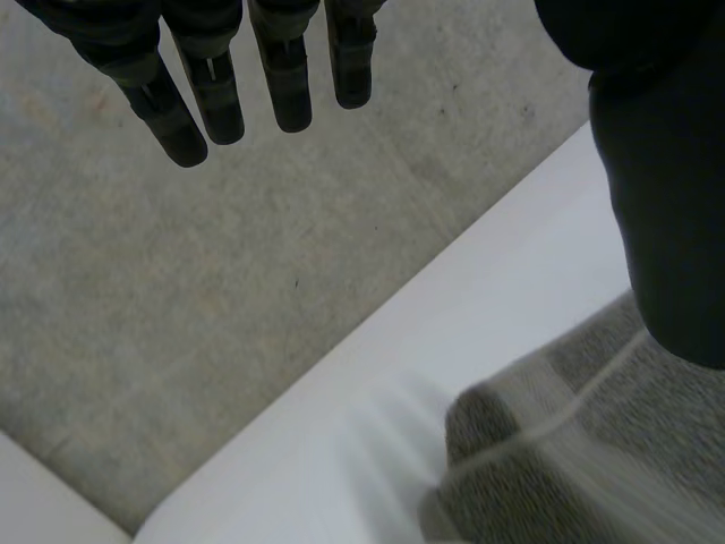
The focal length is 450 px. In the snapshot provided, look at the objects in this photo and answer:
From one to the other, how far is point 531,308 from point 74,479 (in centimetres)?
55.1

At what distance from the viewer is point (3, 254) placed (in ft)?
1.587

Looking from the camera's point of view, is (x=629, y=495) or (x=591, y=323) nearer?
(x=629, y=495)

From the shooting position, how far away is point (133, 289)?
20.64 inches

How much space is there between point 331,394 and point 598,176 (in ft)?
1.258

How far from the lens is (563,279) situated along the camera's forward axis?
374 mm

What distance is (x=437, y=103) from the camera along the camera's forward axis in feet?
2.007

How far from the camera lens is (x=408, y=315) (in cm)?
52.2

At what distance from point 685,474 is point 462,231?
472 millimetres

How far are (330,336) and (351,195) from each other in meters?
0.190

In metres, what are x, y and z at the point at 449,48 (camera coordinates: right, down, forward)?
(0.118, -0.314, 0.609)

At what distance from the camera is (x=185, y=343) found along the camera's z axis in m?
0.548

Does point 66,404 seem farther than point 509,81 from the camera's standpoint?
No

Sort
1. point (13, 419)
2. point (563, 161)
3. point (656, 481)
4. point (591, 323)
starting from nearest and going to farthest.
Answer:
point (656, 481)
point (591, 323)
point (13, 419)
point (563, 161)

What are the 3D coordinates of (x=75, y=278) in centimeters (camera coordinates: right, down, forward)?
(-33.0, 0.3, 50.6)

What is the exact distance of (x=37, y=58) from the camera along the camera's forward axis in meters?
0.471

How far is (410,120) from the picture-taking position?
0.603m

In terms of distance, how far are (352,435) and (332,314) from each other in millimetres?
227

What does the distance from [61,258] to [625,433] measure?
0.559m

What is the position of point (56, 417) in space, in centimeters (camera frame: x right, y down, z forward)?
(-36.0, 16.6, 51.5)

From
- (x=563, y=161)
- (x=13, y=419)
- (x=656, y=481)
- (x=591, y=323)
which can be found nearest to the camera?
(x=656, y=481)

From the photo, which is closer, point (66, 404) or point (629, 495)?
point (629, 495)

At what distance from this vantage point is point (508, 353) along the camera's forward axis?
34.2 cm
